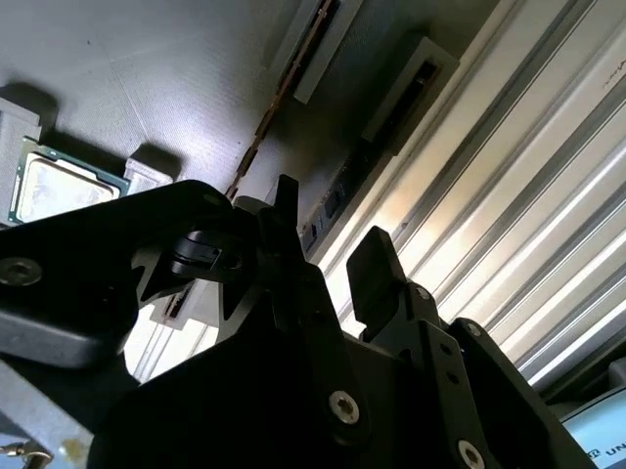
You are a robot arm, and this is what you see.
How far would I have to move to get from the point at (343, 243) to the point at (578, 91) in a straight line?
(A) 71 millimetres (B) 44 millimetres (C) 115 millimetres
C
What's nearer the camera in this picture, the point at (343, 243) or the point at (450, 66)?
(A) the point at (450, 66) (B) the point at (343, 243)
A
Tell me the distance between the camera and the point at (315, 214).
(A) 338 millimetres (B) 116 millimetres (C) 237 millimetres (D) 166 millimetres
D
